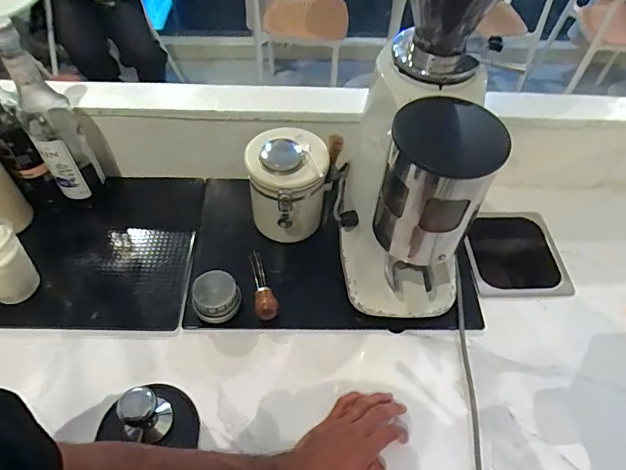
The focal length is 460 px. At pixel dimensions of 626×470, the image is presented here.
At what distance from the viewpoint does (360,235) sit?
70.1 centimetres

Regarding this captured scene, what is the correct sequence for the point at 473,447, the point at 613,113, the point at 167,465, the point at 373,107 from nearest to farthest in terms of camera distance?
the point at 167,465
the point at 473,447
the point at 373,107
the point at 613,113

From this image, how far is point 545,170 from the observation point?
0.81m

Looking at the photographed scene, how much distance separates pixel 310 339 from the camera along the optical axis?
2.179 ft

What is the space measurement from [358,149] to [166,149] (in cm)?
31.5

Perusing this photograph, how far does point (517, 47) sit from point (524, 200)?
1425 millimetres

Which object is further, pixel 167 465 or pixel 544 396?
pixel 544 396

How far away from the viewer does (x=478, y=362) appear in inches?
25.51

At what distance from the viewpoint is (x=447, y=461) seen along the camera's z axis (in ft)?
1.86

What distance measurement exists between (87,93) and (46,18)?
921 mm

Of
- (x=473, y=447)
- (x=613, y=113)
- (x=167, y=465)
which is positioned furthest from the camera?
(x=613, y=113)

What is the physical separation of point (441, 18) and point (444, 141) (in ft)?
0.47

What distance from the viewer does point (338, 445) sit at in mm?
543

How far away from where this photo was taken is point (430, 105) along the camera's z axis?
0.50 metres

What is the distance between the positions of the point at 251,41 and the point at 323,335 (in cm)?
171.5

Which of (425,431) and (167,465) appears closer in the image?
(167,465)

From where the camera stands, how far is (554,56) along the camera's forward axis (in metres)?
2.20

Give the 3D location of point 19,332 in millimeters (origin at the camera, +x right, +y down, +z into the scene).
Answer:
(-404, 134, 631)

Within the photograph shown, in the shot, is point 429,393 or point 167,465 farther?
point 429,393

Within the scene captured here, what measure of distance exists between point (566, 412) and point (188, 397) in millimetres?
503

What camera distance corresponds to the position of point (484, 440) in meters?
0.58

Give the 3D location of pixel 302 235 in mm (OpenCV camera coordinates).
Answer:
(-17, 1, 746)

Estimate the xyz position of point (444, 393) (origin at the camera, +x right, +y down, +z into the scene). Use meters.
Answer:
(0.178, 0.215, 0.623)
